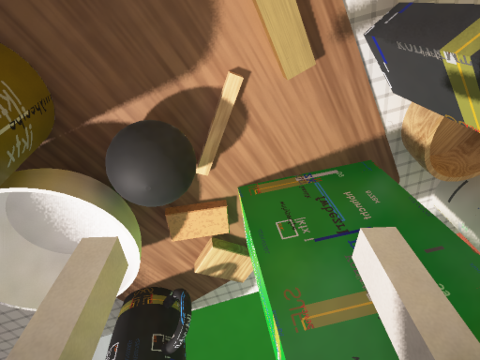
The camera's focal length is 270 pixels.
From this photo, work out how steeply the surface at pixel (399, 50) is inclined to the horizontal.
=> Approx. 90 deg.
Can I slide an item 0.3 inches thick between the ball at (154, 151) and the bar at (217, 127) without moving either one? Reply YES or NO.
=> YES.
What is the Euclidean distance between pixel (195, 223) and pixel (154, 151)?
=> Approx. 4.0 inches.
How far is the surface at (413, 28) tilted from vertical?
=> Approx. 0 deg.
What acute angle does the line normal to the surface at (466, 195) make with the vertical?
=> Approx. 85 deg.
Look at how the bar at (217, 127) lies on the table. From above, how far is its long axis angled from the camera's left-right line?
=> Approx. 69 deg.
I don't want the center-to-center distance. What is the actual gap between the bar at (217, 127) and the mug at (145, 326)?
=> Approx. 4.6 inches.
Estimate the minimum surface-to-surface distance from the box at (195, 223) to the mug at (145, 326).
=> Approx. 2.0 inches.
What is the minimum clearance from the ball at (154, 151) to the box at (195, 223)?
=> Approx. 1.4 inches.
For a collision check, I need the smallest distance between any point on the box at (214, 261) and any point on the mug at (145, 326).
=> Approx. 0.7 inches.
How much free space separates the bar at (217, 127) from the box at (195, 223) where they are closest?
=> Approx. 1.2 inches.
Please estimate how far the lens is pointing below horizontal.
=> Approx. 55 deg.
